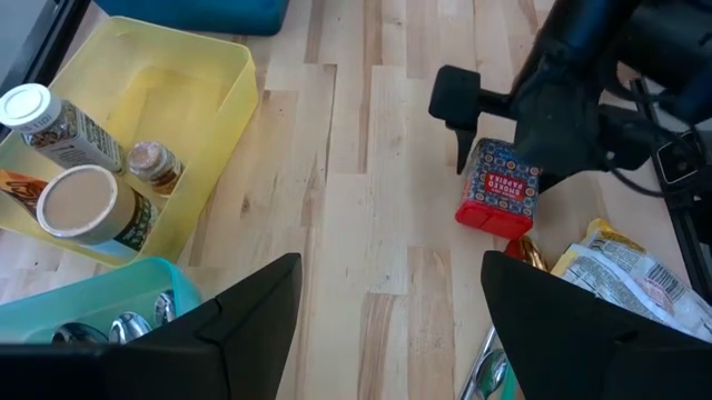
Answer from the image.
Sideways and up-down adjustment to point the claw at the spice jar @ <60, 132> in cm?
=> left by 28.0 cm, then up by 0.6 cm
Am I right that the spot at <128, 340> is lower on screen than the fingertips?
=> yes
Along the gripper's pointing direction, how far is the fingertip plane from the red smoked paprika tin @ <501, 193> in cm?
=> 22.4 cm
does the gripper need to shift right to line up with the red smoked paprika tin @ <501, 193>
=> yes
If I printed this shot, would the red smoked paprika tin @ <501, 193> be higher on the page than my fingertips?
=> yes
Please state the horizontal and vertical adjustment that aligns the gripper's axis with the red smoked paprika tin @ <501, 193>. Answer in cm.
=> right by 12.2 cm, then down by 5.1 cm
